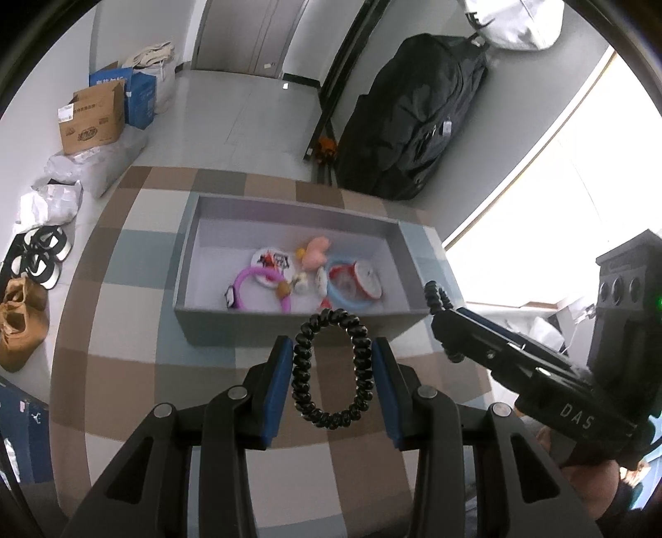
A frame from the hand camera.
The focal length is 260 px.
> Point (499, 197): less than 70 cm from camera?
Yes.
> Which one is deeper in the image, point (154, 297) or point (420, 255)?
point (420, 255)
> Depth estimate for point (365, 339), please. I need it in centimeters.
11.8
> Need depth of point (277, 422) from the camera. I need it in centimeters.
7.6
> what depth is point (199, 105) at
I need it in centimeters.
110.2
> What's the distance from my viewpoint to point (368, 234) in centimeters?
24.4
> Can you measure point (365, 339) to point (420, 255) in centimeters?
23.8
